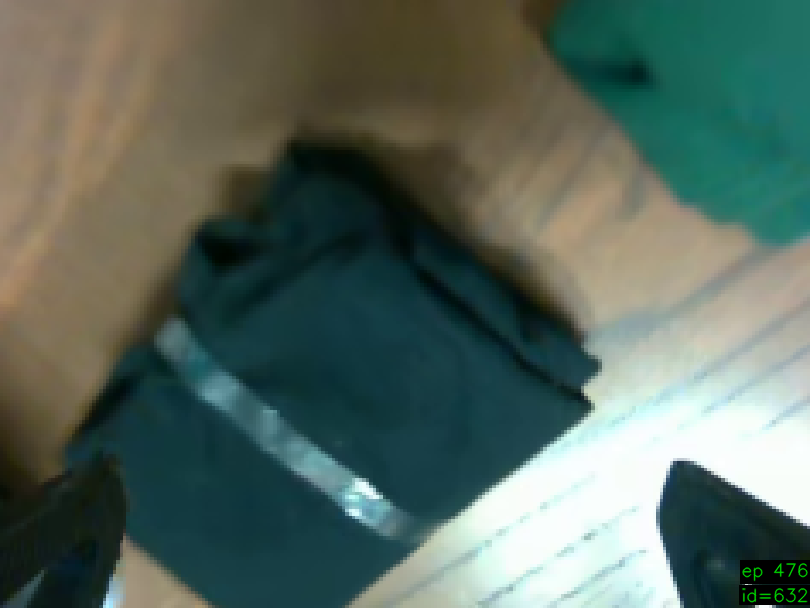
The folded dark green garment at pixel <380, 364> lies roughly 3 inches from the fingertips.
